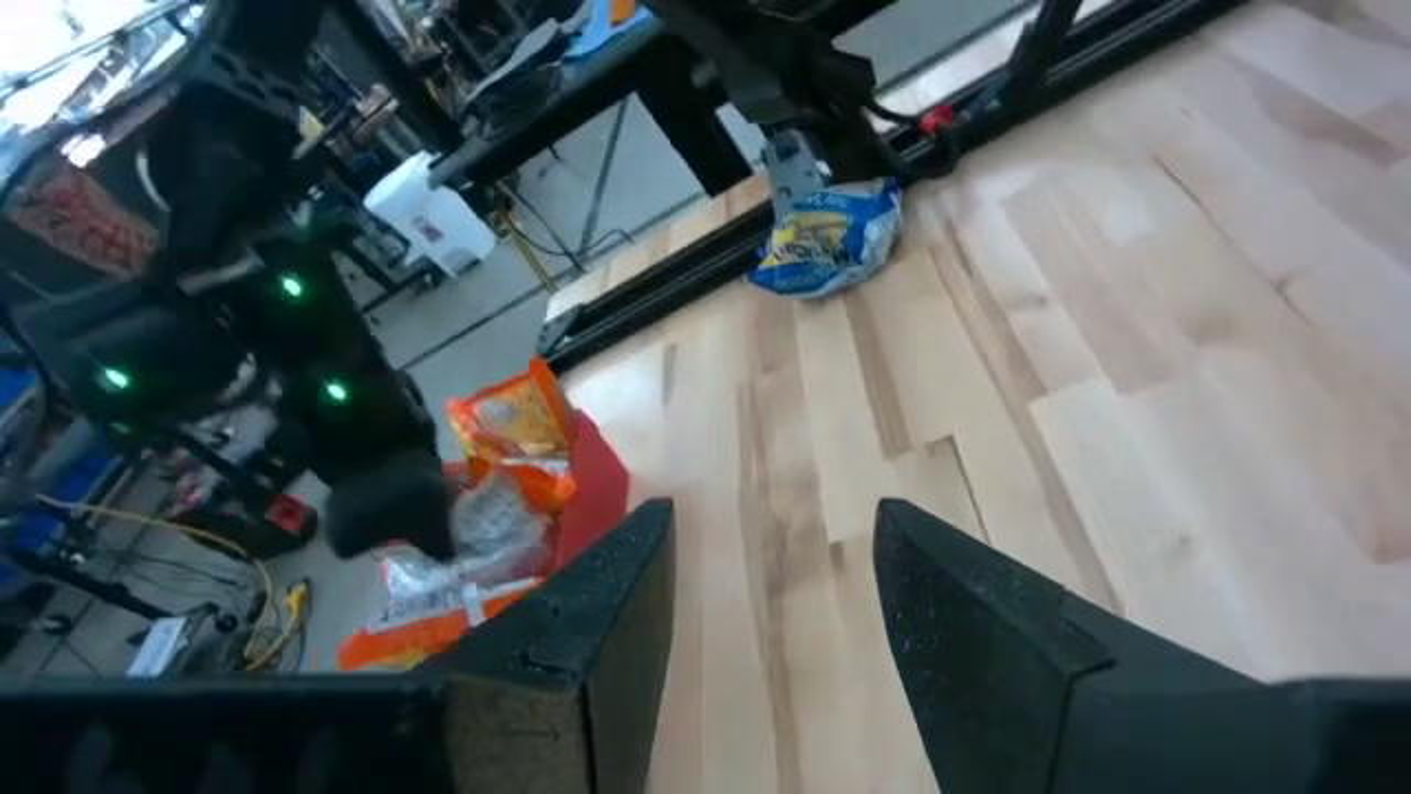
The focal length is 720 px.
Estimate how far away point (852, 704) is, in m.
0.355
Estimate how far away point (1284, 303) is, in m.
0.359
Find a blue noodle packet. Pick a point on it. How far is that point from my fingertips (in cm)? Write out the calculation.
Where the fingertips would meet: at (777, 528), depth ~ 11.0 cm
Blue noodle packet: at (841, 228), depth ~ 57.2 cm
Forward = object depth - fingertip depth = 57.2 - 11.0 = 46.2 cm
Right of the fingertips ~ 9.4 cm
Down from the fingertips ~ -15.9 cm
Total distance = sqrt(forward**2 + right**2 + down**2) = sqrt(46.2**2 + 9.4**2 + (-15.9)**2) = 49.8 cm
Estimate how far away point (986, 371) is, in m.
0.440
